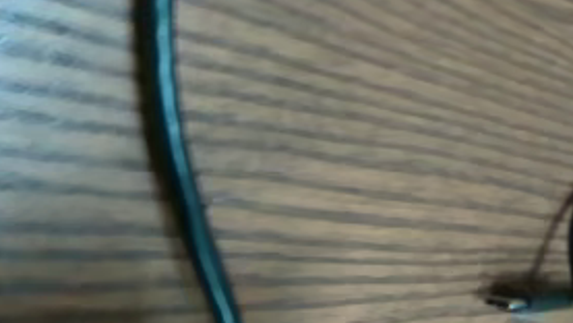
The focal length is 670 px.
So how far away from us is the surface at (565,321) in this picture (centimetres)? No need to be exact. That's 20 centimetres.
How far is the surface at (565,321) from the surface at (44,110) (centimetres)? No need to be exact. roughly 17 centimetres
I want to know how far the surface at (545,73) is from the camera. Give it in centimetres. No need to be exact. The surface at (545,73) sits about 16 centimetres away.
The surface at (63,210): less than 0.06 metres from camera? Nope.
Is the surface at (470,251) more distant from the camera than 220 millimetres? Nope.
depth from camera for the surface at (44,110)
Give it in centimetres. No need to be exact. It's roughly 9 centimetres from the lens.
